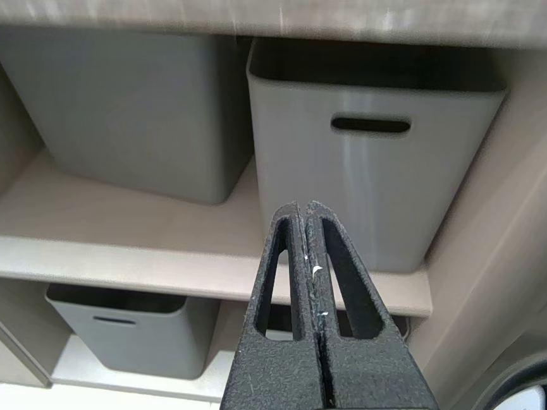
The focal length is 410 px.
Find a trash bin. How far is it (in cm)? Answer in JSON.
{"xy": [373, 112], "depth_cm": 40.2}
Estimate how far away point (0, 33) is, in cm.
55.1
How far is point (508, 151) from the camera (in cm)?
38.7
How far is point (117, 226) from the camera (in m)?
0.682
